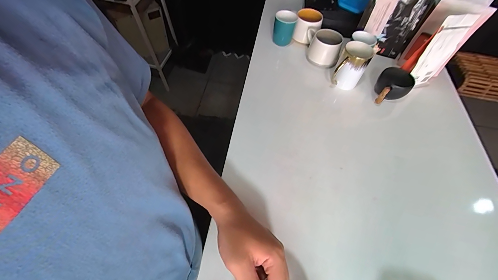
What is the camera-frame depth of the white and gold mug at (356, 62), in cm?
61.7
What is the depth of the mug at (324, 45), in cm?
68.1
